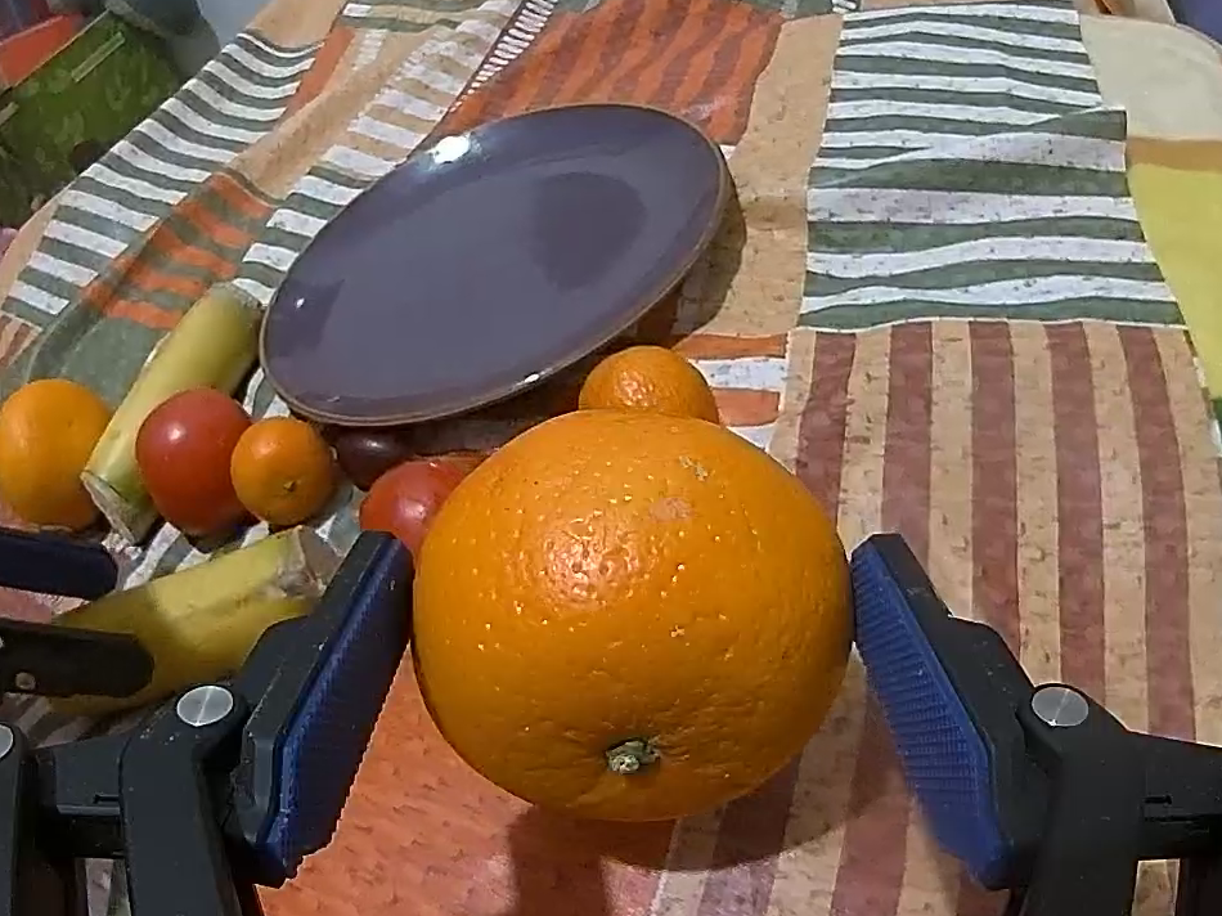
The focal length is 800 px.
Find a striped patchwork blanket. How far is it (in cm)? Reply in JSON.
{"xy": [1045, 304], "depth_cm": 22.3}
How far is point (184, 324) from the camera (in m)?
0.29
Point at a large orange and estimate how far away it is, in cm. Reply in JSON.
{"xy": [630, 593], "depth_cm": 9.2}
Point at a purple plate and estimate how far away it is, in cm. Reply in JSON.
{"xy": [522, 239], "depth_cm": 31.3}
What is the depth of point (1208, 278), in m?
0.22
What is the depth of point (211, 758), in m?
0.07
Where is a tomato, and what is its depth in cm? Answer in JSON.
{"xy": [187, 436], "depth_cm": 23.1}
